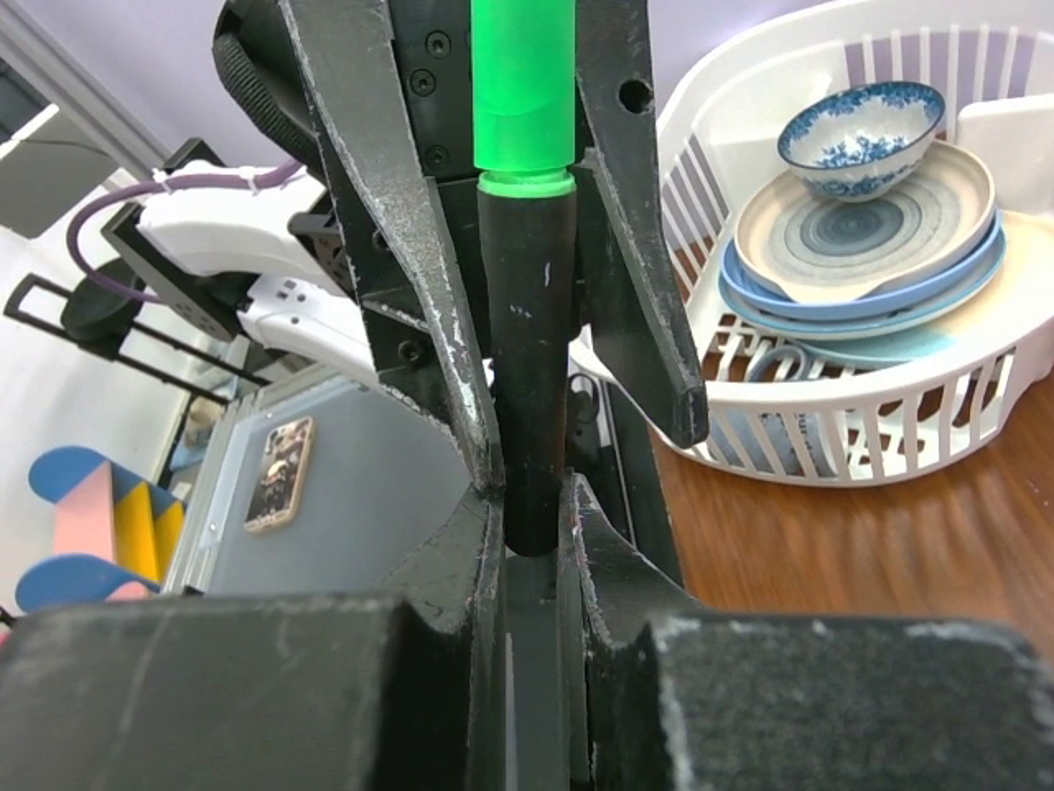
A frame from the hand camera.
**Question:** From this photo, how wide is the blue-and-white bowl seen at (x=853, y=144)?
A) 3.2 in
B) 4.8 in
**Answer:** B)

